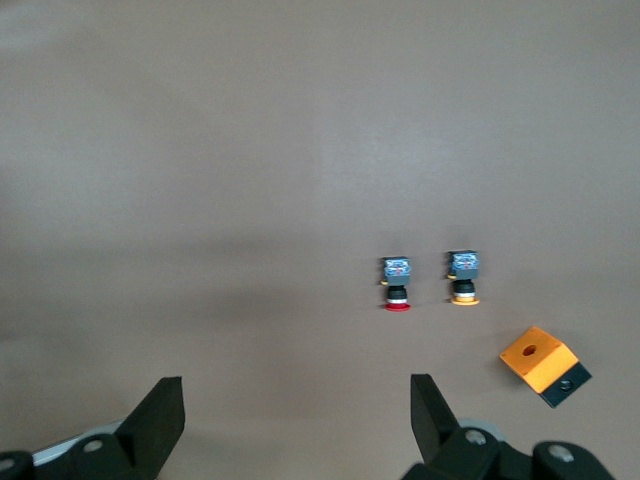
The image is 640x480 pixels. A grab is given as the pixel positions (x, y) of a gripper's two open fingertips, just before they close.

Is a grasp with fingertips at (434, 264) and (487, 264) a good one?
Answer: Yes

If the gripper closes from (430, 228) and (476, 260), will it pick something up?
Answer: No

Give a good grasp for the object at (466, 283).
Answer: [[451, 304], [471, 249]]

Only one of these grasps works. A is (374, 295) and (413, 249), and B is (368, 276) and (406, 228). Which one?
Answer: A

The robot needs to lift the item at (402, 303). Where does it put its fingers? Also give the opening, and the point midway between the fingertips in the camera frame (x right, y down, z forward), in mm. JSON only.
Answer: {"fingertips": [[373, 283], [413, 281]], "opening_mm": 58, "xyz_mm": [106, 60, 574]}

